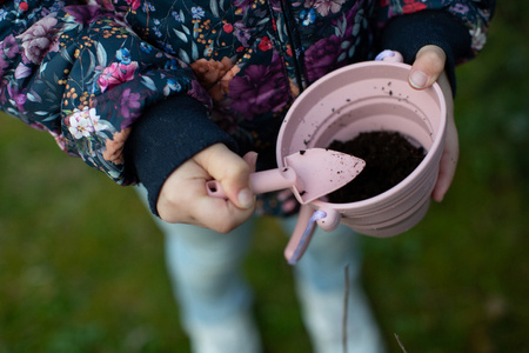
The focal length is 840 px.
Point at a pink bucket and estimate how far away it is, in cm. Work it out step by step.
Position in the image: (369, 113)
Endpoints: (345, 67), (404, 231)
Span in pixels = √((404 - 345)² + (231 - 67)²) = 174 px
Real span ≈ 14.0 cm
Depth = focal length × real span / span in pixels = 840 × 14.0 / 174 = 67.6 cm
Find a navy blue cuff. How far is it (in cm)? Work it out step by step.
Position in the image: (169, 141)
Endpoints: (134, 173), (205, 108)
Span in pixels = √((205 - 134)² + (173 - 108)²) = 96 px
Real span ≈ 7.0 cm
Depth = focal length × real span / span in pixels = 840 × 7.0 / 96 = 61.2 cm
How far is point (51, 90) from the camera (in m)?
0.64
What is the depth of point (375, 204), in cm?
60.8
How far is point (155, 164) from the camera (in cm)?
60.8
